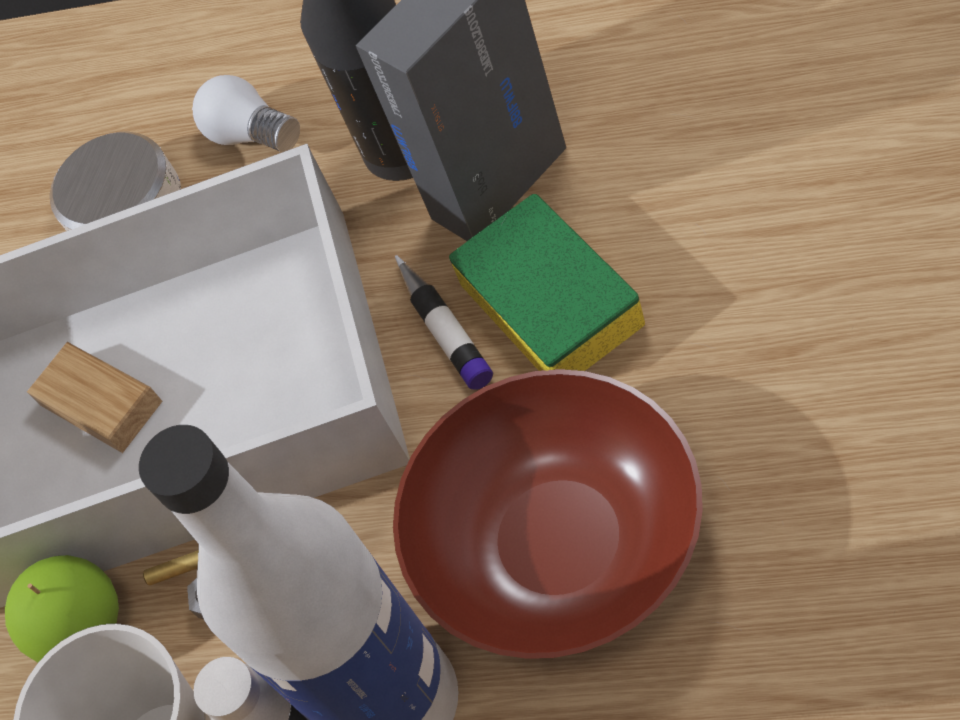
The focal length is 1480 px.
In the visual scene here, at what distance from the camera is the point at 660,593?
775mm

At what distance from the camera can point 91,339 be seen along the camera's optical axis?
985 millimetres

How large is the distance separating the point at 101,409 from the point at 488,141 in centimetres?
29.3

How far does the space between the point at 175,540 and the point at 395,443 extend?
0.148 m

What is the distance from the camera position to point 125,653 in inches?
31.23

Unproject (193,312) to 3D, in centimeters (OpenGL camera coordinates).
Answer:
(-18.9, 3.1, -97.7)

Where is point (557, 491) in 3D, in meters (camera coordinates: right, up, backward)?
(0.044, -0.075, -0.852)

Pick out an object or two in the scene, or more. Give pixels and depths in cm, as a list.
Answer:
- bottle [239, 694]: 73.0 cm

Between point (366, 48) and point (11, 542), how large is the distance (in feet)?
1.129

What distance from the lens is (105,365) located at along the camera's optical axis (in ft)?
3.097

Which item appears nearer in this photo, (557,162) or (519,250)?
(519,250)

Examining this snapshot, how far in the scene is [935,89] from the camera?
93.7cm

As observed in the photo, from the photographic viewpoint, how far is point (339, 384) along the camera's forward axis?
92.3 centimetres

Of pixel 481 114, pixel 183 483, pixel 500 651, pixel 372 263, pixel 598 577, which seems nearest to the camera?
pixel 183 483

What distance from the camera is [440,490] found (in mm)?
847

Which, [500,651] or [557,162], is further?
[557,162]

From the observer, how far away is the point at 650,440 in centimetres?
83.0

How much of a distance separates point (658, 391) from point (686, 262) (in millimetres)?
91
